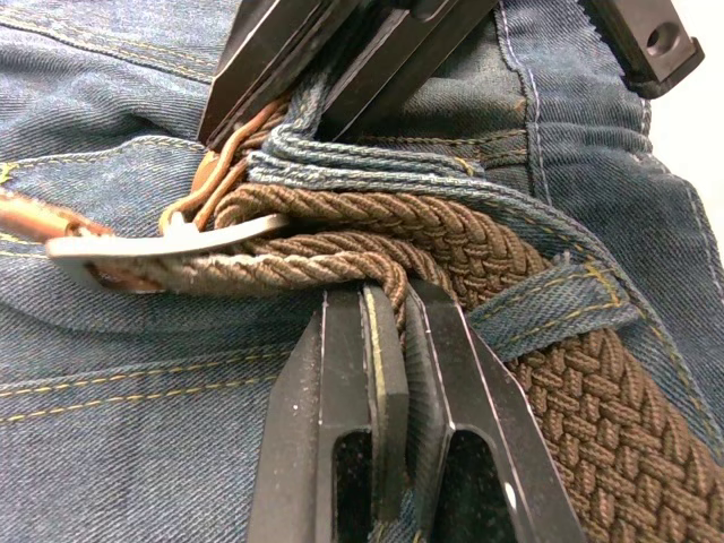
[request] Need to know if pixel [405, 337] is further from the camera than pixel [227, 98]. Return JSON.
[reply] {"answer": false}
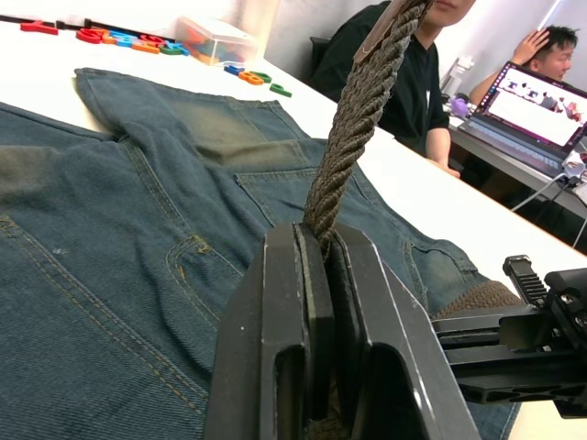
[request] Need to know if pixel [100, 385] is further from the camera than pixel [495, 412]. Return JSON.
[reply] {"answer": false}
